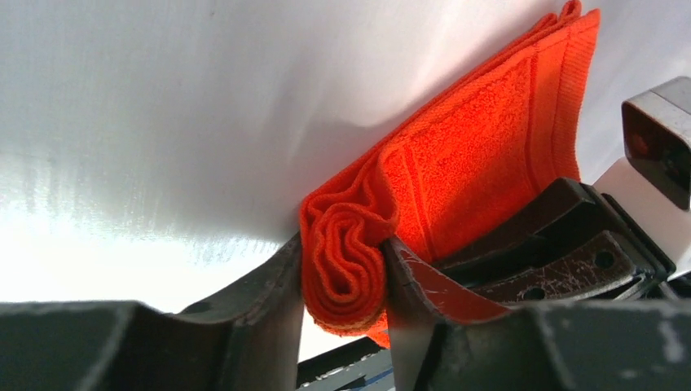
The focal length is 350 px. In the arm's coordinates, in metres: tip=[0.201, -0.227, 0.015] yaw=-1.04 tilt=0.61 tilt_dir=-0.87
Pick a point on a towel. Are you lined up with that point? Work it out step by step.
Towel: at (490, 163)
Going straight down, the gripper lands at: (328, 221)
Offset right in the picture ≈ 0.086 m
Offset up in the picture ≈ 0.004 m
Picture right, in the arm's axes = (cos(yaw), sin(yaw)) = (cos(-1.04), sin(-1.04)) = (0.506, -0.862)
Picture up, in the arm's axes = (-sin(yaw), cos(yaw)) = (0.862, 0.506)
Move = offset right · picture right + offset up · picture up = 0.086 · (0.506, -0.862) + 0.004 · (0.862, 0.506) = (0.047, -0.072) m
Target = tip + move = (0.201, -0.227) + (0.047, -0.072) = (0.248, -0.299) m
Distance to move = √(0.047² + (-0.072)²) = 0.086 m
Lined up (within 0.02 m)? 0.086 ≥ 0.02, so no
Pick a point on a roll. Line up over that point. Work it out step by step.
Roll: at (345, 261)
Going straight down, the gripper lands at: (328, 221)
Offset right in the picture ≈ -0.012 m, after correcting for the viewing angle (in raw pixels, the point is right of the landing spot)
Offset up in the picture ≈ 0.015 m, after correcting for the viewing angle (in raw pixels, the point is below the landing spot)
Picture right, in the arm's axes = (cos(yaw), sin(yaw)) = (cos(-1.04), sin(-1.04)) = (0.506, -0.862)
Picture up, in the arm's axes = (-sin(yaw), cos(yaw)) = (0.862, 0.506)
Move = offset right · picture right + offset up · picture up = -0.012 · (0.506, -0.862) + 0.015 · (0.862, 0.506) = (0.007, 0.018) m
Target = tip + move = (0.201, -0.227) + (0.007, 0.018) = (0.208, -0.209) m
Distance to move = √(0.007² + 0.018²) = 0.019 m
Lined up to begin with (within 0.02 m)? 0.019 < 0.02, so yes
